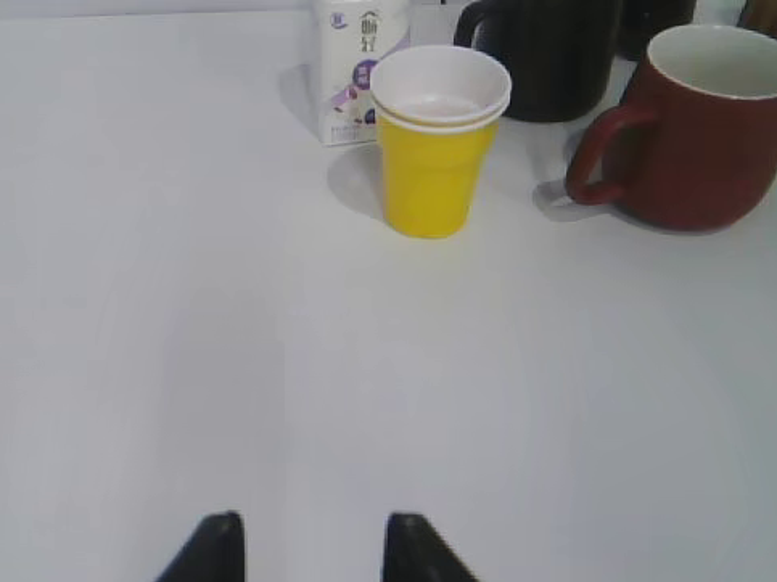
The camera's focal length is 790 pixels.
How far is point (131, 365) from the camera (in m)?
0.383
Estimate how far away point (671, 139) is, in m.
0.410
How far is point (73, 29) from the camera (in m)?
0.632
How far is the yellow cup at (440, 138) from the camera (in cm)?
41.6
